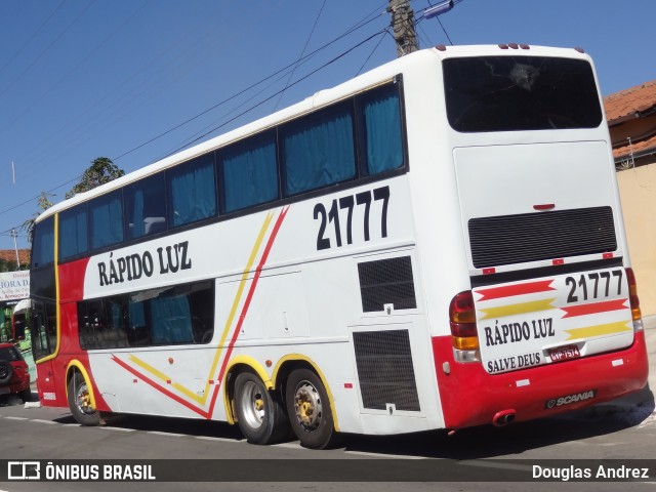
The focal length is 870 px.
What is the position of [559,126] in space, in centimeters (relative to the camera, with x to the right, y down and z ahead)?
(245, -126, 922)

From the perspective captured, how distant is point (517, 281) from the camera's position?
864cm

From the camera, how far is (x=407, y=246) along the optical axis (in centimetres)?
878

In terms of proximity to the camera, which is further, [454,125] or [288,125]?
[288,125]

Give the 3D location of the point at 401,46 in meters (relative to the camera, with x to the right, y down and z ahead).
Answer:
(1.33, -3.62, 15.82)

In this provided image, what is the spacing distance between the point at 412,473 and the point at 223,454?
11.4 feet

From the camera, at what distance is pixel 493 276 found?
852 cm

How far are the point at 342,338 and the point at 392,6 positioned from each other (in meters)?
8.32

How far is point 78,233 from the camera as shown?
15.9 metres

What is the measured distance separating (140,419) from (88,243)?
4.13m

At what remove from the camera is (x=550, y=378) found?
342 inches

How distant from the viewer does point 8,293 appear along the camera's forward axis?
1781 inches

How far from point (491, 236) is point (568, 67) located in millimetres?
2297

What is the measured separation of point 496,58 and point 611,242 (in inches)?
91.8

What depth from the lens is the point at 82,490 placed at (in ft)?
31.5

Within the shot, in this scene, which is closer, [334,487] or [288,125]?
[334,487]

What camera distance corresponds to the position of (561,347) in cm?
883

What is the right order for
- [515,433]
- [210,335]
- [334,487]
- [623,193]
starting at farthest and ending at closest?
[623,193] → [210,335] → [515,433] → [334,487]

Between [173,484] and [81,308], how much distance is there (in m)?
7.31

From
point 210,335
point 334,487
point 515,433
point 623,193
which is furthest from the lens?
point 623,193

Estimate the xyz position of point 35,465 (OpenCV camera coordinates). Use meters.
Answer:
(-4.01, 3.02, 11.95)

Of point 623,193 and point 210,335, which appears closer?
point 210,335

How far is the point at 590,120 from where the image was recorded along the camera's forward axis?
950cm
